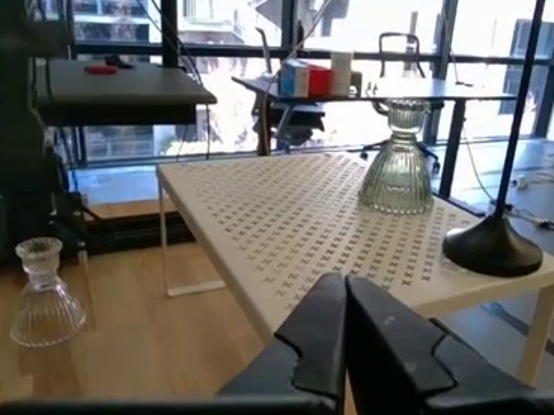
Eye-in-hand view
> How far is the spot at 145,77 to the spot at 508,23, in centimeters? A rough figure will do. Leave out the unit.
409
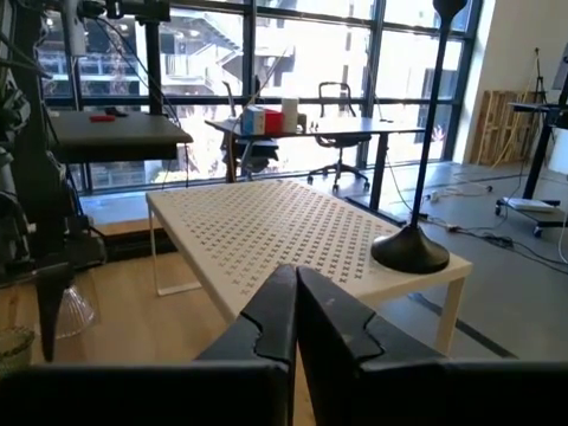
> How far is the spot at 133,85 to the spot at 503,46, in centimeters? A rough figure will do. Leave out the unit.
423
